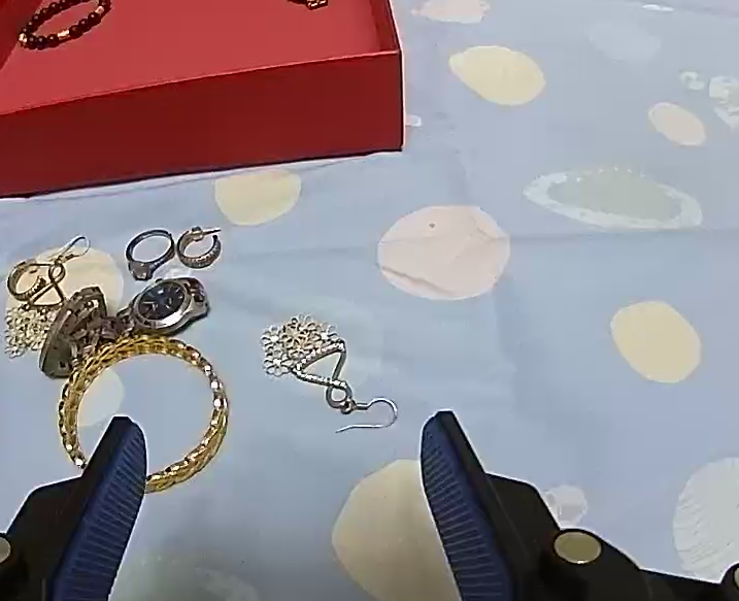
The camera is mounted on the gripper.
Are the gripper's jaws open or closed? Open, with a gap between them.
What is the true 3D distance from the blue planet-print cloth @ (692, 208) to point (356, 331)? 14.9 centimetres
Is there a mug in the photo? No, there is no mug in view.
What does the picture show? A gripper with blue-padded jaws reaches over a patterned blue cloth with earrings, a watch, a ring and a gold bracelet on it, near a red box holding more jewellery.
